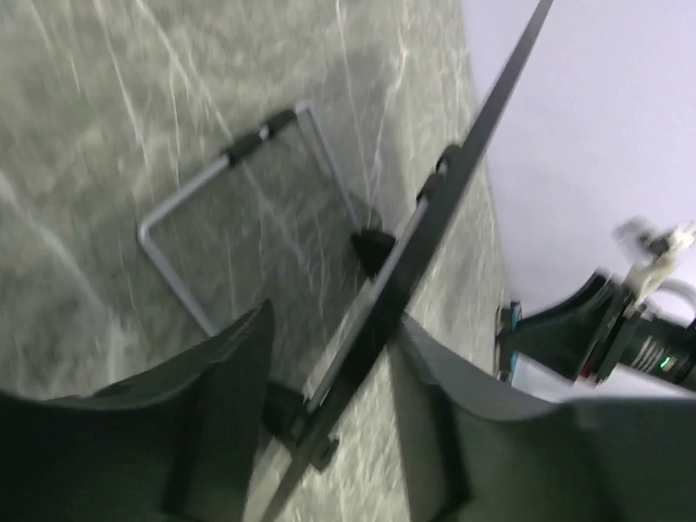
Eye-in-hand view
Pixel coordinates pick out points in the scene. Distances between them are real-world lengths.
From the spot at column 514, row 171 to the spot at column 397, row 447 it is 21.1 in.
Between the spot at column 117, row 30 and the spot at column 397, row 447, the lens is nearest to the spot at column 117, row 30.
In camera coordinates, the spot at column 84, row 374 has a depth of 6.6 in.
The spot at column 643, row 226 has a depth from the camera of 15.1 in.
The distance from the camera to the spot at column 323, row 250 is 11.9 in.
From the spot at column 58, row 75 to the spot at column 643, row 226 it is 17.4 in.
